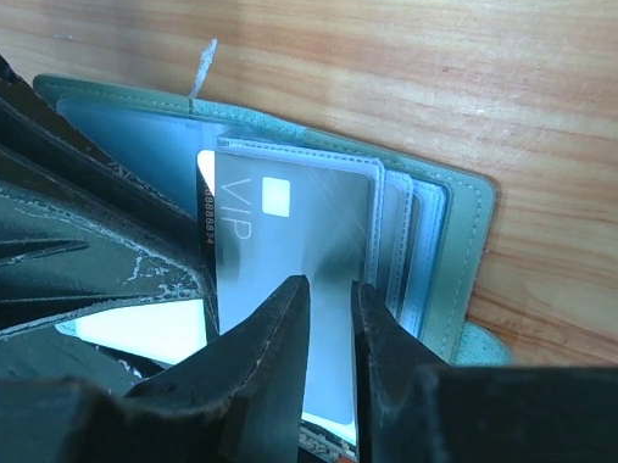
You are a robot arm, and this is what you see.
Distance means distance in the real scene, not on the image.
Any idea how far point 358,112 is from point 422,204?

3.2 cm

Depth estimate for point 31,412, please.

3.4 cm

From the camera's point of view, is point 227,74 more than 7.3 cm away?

Yes

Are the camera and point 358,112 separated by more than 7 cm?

Yes

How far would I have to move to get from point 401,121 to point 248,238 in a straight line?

5.7 cm

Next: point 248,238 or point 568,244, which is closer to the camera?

Point 568,244

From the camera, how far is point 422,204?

13.4 cm

